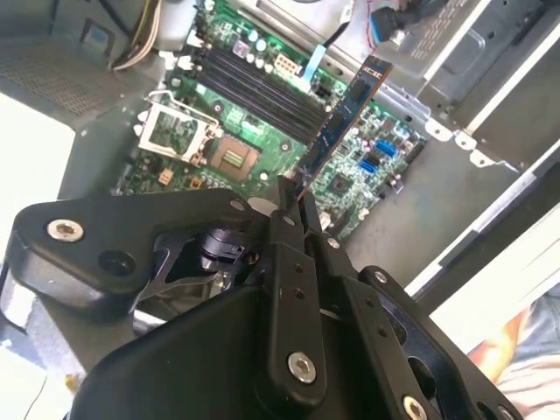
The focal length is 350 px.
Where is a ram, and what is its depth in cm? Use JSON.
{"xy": [346, 115], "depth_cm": 14.3}
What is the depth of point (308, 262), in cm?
9.7
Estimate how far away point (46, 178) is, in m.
0.21
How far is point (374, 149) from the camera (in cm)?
34.6
